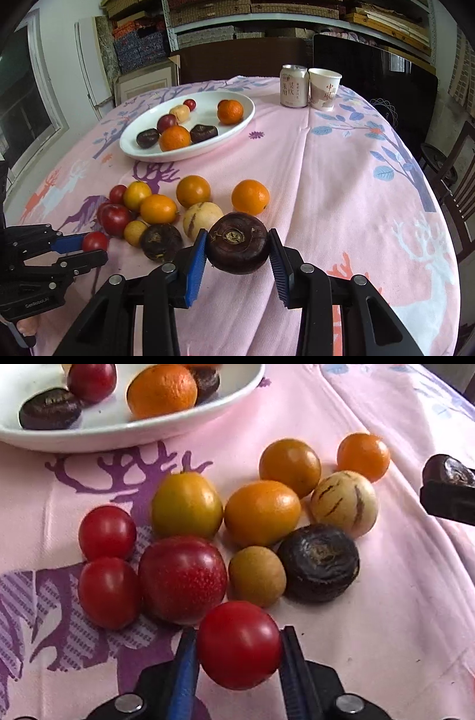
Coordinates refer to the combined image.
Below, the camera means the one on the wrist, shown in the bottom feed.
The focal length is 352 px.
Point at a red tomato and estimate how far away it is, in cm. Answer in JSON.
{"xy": [240, 645], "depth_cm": 10.5}
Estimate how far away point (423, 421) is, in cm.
29.9
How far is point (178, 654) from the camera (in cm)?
10.1
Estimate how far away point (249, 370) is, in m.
0.266
